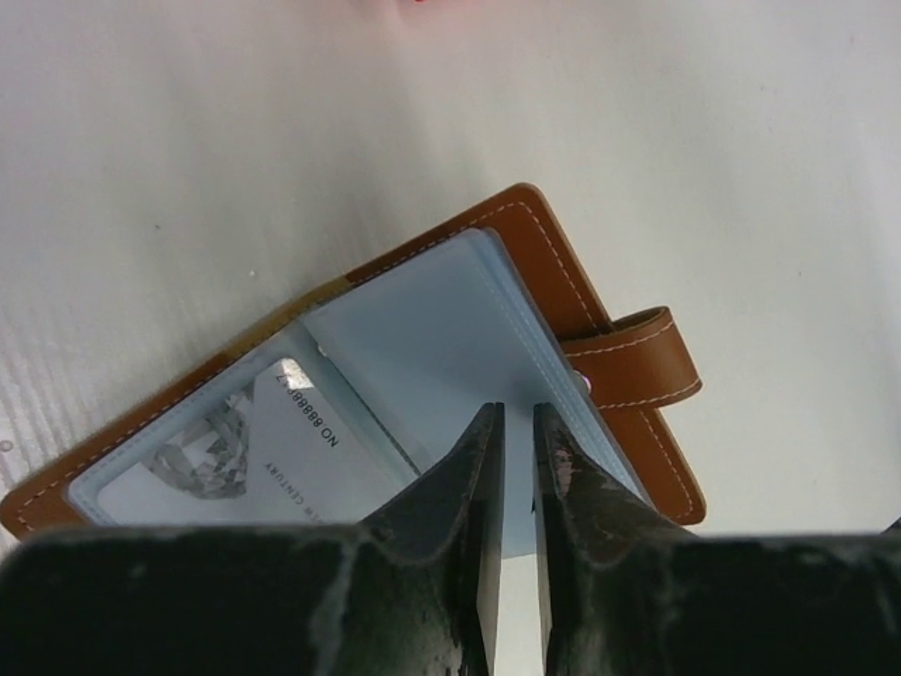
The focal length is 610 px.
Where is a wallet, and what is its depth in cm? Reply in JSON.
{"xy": [311, 418], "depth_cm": 16.1}
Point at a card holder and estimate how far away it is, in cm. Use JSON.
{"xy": [627, 352], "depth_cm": 13.9}
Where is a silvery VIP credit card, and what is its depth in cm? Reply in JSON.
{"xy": [265, 464], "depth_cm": 15.5}
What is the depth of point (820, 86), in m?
0.287
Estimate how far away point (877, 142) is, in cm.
31.3
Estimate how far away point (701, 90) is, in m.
0.247
